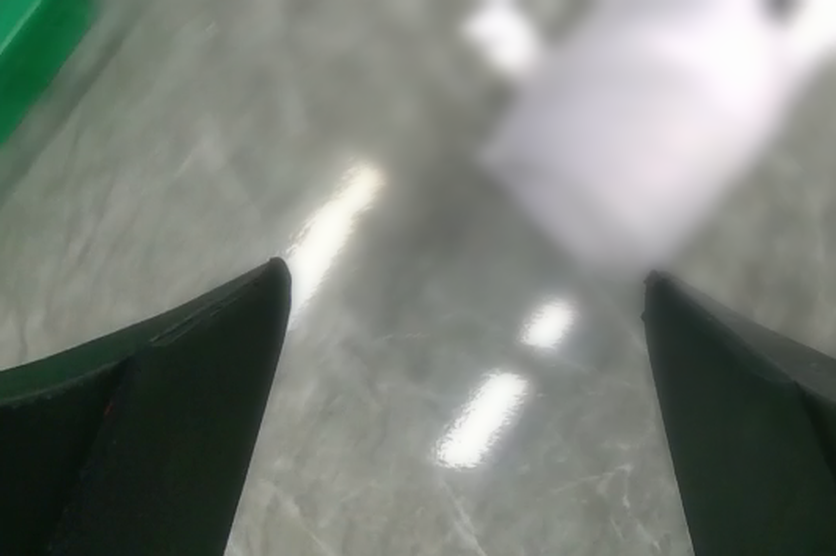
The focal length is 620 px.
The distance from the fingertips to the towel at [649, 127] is two hundred eighteen millimetres.
